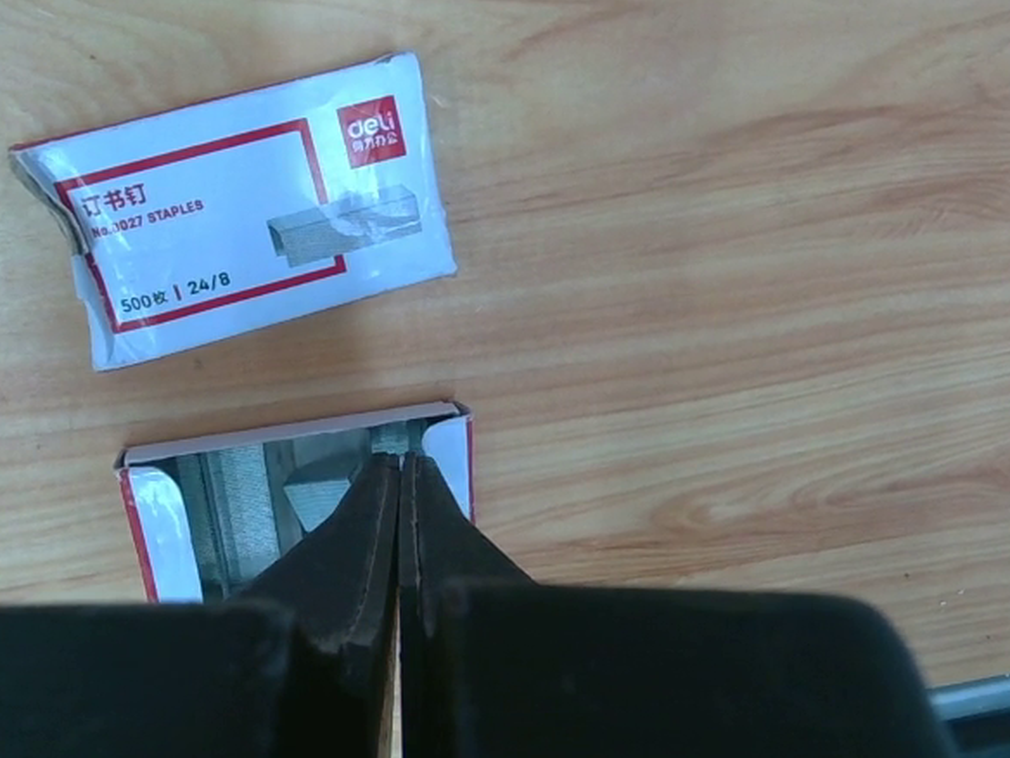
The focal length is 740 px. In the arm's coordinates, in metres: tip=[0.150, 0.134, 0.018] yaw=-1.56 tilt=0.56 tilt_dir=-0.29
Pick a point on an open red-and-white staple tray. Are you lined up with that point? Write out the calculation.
Open red-and-white staple tray: pixel (147, 518)
Going straight down, the gripper lands at: (362, 457)
Error right in the image ~ -0.045 m
Error up in the image ~ -0.007 m
Image right, in the arm's axes = (cos(yaw), sin(yaw)) = (cos(-1.56), sin(-1.56)) = (0.011, -1.000)
Image up, in the arm's axes = (-sin(yaw), cos(yaw)) = (1.000, 0.011)
Move = error right * image right + error up * image up = -0.045 * (0.011, -1.000) + (-0.007) * (1.000, 0.011) = (-0.007, 0.045) m
Goal = tip + move = (0.150, 0.134) + (-0.007, 0.045) = (0.143, 0.179) m
Distance to move = sqrt((-0.007)**2 + 0.045**2) = 0.046 m
Lined up (within 0.02 m)? 0.046 >= 0.02, so no
